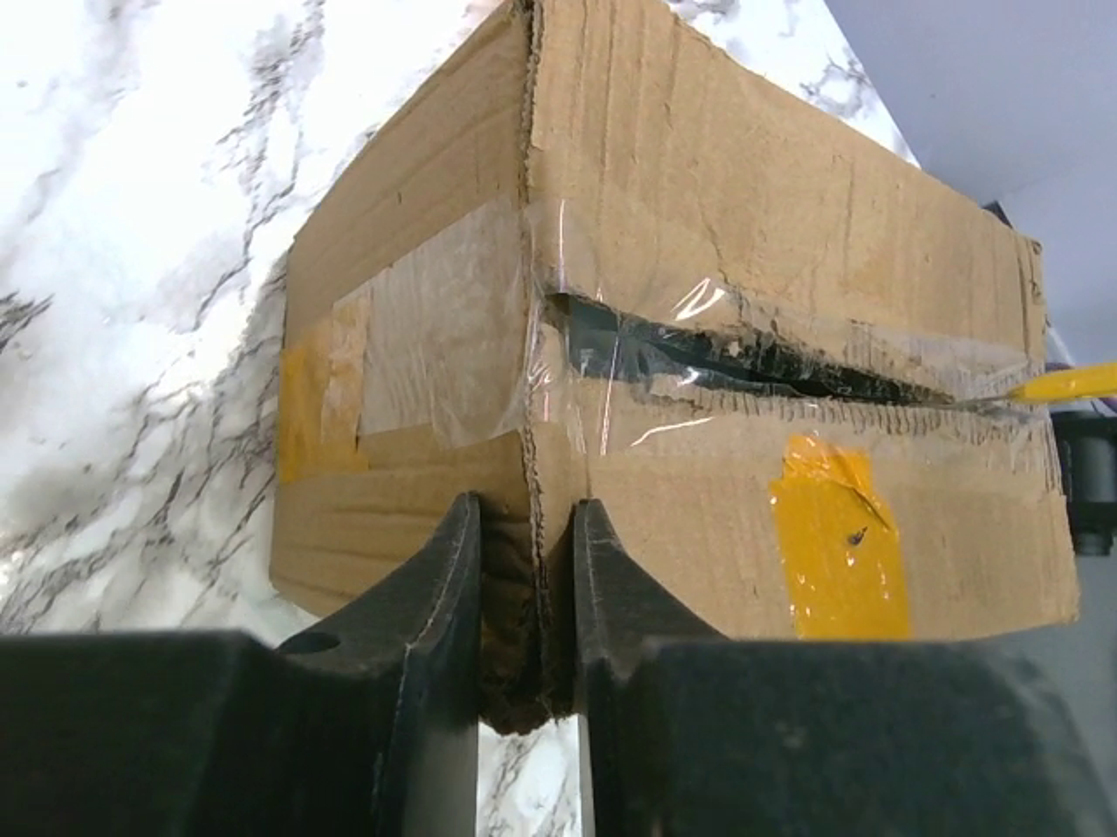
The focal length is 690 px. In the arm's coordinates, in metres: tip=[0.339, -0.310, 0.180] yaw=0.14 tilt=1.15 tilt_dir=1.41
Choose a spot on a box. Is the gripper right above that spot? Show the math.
Box: at (615, 274)
Where the gripper would land: (335, 533)
Offset right in the picture ≈ 0.010 m
Offset up in the picture ≈ 0.051 m
Picture right, in the arm's axes = (cos(yaw), sin(yaw)) = (cos(0.14), sin(0.14)) = (0.990, 0.140)
Picture up, in the arm's axes = (-sin(yaw), cos(yaw)) = (-0.140, 0.990)
Move = offset right * picture right + offset up * picture up = 0.010 * (0.990, 0.140) + 0.051 * (-0.140, 0.990) = (0.003, 0.052) m
Target = tip + move = (0.339, -0.310) + (0.003, 0.052) = (0.342, -0.258) m
Length of the move = sqrt(0.003^2 + 0.052^2) = 0.052 m
Lined up (within 0.02 m)? 0.052 >= 0.02, so no
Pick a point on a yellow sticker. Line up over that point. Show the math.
Yellow sticker: at (835, 527)
Where the gripper would land: (335, 533)
Offset right in the picture ≈ 0.090 m
Offset up in the picture ≈ -0.003 m
Picture right, in the arm's axes = (cos(yaw), sin(yaw)) = (cos(0.14), sin(0.14)) = (0.990, 0.140)
Picture up, in the arm's axes = (-sin(yaw), cos(yaw)) = (-0.140, 0.990)
Move = offset right * picture right + offset up * picture up = 0.090 * (0.990, 0.140) + (-0.003) * (-0.140, 0.990) = (0.090, 0.010) m
Target = tip + move = (0.339, -0.310) + (0.090, 0.010) = (0.429, -0.300) m
Length of the move = sqrt(0.090^2 + 0.010^2) = 0.091 m
Already lined up (within 0.02 m)? 0.091 >= 0.02, so no
